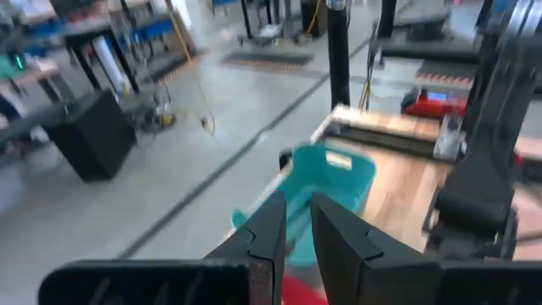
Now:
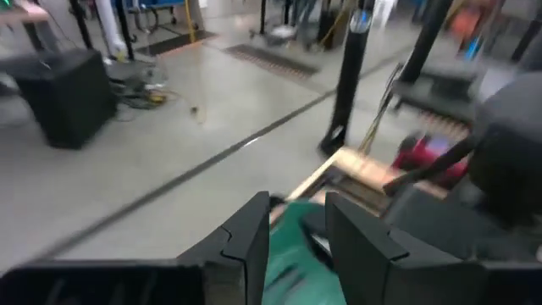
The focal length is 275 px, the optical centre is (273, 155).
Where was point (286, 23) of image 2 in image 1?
[270, 22]
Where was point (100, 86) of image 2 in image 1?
[115, 119]
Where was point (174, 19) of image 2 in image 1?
[165, 46]
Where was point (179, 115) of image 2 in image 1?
[191, 130]
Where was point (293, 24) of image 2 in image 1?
[277, 21]
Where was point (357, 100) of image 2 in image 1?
[352, 75]
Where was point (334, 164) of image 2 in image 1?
[332, 120]
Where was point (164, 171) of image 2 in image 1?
[189, 181]
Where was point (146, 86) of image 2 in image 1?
[156, 111]
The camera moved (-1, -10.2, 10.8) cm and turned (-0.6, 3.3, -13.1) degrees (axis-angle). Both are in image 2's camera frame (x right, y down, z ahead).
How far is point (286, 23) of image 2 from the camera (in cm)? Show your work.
Match in image 1: (270, 22)
Lens distortion: small
With the camera's turn undone = (270, 22) rotated by (0.6, -3.3, 13.1) degrees = (285, 20)
Parallax in y = 20 − 23 = -3 px, too small to triangulate
Depth ≈ 457.2 cm
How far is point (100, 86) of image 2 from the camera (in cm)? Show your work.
Match in image 1: (115, 119)
Lens distortion: small
With the camera's turn undone = (115, 119) rotated by (0.6, -3.3, 13.1) degrees = (106, 77)
Parallax in y = 77 − 86 = -9 px, too small to triangulate
Depth ≈ 218.8 cm
